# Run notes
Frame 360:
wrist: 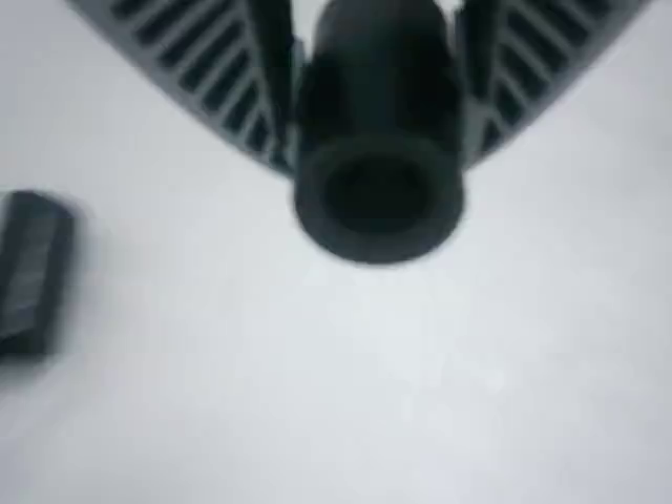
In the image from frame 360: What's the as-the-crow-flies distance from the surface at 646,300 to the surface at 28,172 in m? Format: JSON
{"value_m": 0.284}

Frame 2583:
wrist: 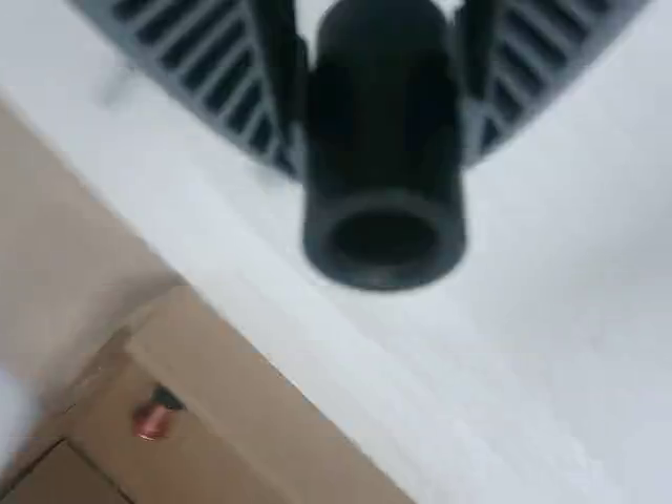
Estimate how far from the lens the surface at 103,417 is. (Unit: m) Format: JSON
{"value_m": 0.291}

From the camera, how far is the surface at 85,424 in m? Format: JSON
{"value_m": 0.287}

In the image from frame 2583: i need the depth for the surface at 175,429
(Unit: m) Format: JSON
{"value_m": 0.295}

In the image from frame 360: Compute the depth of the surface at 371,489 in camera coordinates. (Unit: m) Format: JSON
{"value_m": 0.249}

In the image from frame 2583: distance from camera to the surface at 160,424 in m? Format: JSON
{"value_m": 0.295}

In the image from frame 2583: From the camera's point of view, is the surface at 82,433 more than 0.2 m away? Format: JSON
{"value": true}

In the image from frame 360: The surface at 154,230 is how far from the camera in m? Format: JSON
{"value_m": 0.215}

